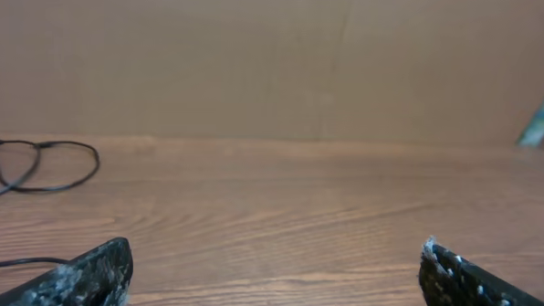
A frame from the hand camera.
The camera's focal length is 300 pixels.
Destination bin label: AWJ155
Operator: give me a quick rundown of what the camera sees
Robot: A wood-grain tabletop with a plain tan panel standing behind it. A thin cable loops in from the left, and a bit of something teal shows at the right edge. Two dark, scuffed gripper tips poke in at the bottom corners, with nothing between them.
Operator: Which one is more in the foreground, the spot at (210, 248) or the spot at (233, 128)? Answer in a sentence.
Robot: Weighing the spot at (210, 248) against the spot at (233, 128) for camera distance, the nearer is the spot at (210, 248).
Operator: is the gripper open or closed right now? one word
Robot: open
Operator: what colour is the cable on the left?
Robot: black
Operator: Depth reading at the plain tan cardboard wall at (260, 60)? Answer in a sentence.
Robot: The plain tan cardboard wall at (260, 60) appears at a camera distance of 23.8 in.
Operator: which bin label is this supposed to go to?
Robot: AWJ155
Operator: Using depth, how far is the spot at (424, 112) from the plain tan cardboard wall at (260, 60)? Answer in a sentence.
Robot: Taking depth into account, the spot at (424, 112) and the plain tan cardboard wall at (260, 60) are 18.1 in apart.
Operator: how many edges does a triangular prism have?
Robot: 9 edges
